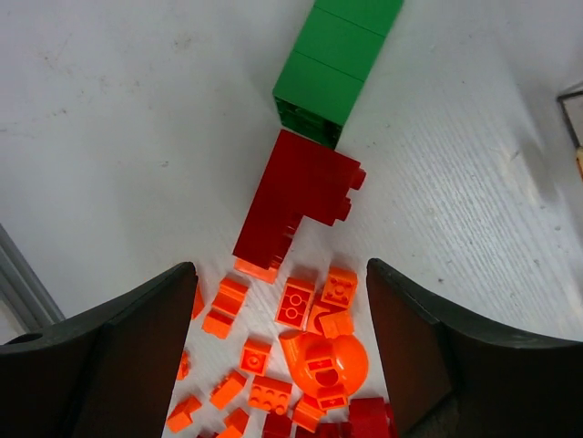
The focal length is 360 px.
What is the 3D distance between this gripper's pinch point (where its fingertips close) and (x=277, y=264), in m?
0.048

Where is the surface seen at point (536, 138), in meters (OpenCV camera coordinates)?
(0.118, -0.040, 0.173)

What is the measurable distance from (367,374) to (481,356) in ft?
0.545

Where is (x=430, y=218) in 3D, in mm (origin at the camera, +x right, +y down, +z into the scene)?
(71, -2, 187)

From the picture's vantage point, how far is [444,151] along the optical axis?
0.180 metres

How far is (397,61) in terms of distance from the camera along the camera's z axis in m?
0.174

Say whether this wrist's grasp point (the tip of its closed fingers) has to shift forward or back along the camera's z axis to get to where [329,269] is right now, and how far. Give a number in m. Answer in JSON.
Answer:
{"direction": "forward", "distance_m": 0.047}

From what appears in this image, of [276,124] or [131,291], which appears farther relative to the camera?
[276,124]

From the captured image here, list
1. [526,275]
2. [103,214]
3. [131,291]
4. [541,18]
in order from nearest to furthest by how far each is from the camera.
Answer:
[131,291]
[541,18]
[526,275]
[103,214]

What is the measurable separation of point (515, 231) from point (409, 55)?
0.103 meters

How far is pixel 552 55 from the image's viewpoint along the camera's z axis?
0.165 metres

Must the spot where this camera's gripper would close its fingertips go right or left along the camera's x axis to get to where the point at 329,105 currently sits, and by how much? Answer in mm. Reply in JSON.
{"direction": "right", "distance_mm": 19}

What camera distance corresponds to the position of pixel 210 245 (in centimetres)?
20.7

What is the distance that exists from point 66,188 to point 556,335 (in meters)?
0.287

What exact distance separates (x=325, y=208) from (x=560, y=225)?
0.121m

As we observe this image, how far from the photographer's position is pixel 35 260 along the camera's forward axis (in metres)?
0.225

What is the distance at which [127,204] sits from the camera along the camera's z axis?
0.209 m

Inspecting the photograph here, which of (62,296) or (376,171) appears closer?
(376,171)

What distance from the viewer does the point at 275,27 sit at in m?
0.179

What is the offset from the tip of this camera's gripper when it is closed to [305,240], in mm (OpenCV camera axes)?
(12, -9, 49)

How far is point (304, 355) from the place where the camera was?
0.202 metres

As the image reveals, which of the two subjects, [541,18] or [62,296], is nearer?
[541,18]

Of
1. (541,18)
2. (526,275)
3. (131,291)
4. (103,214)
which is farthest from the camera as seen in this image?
(103,214)

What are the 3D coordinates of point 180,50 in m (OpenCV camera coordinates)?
(-0.059, -0.090, 0.187)

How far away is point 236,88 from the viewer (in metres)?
0.187

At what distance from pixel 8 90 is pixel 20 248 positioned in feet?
0.311
